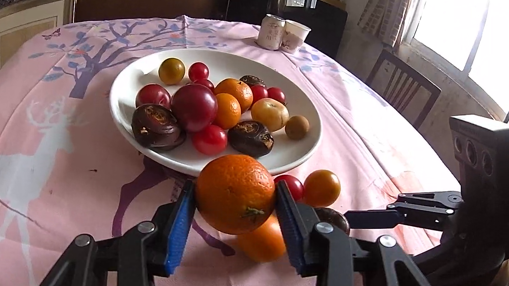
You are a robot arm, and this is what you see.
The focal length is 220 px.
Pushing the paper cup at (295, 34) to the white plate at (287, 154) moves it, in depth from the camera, closer
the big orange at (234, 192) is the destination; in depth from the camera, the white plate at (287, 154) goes closer
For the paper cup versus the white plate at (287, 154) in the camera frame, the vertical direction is up.
